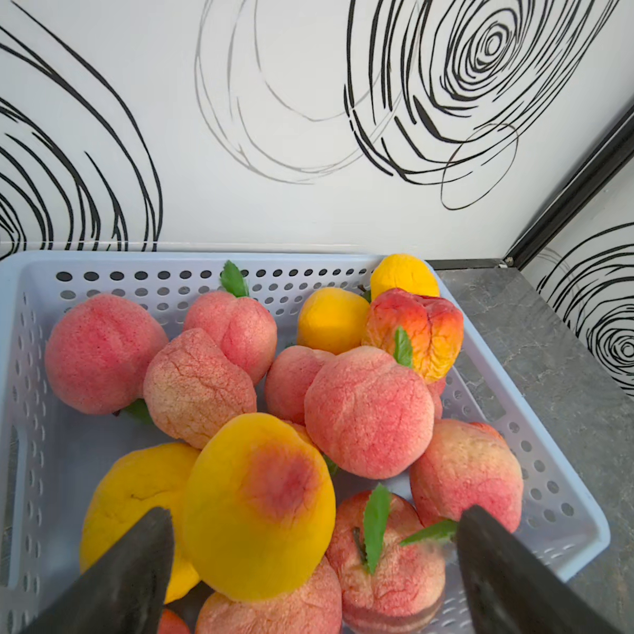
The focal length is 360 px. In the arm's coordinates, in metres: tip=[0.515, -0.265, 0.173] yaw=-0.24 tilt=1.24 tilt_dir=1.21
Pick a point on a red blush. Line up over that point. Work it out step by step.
Red blush: at (287, 481)
Going straight down, the gripper lands at: (260, 567)
Gap right in the picture ~ 0.006 m
Gap up in the picture ~ 0.026 m
Picture right, in the arm's axes = (cos(yaw), sin(yaw)) = (cos(-0.24), sin(-0.24)) = (0.971, -0.238)
Picture up, in the arm's axes = (-sin(yaw), cos(yaw)) = (0.238, 0.971)
Move = gap right * picture right + gap up * picture up = 0.006 * (0.971, -0.238) + 0.026 * (0.238, 0.971) = (0.012, 0.024) m
Target = tip + move = (0.515, -0.265) + (0.012, 0.024) = (0.527, -0.241) m
Length of the move = sqrt(0.012**2 + 0.024**2) = 0.027 m
Lined up already (within 0.02 m)? 0.027 >= 0.02, so no
